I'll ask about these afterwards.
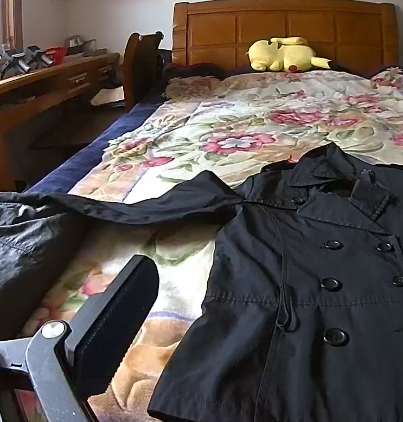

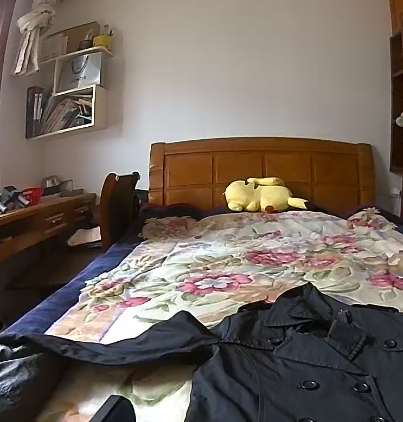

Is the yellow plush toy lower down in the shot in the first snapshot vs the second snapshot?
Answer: no
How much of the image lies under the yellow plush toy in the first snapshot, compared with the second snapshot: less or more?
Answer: more
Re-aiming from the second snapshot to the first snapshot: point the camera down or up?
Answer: down
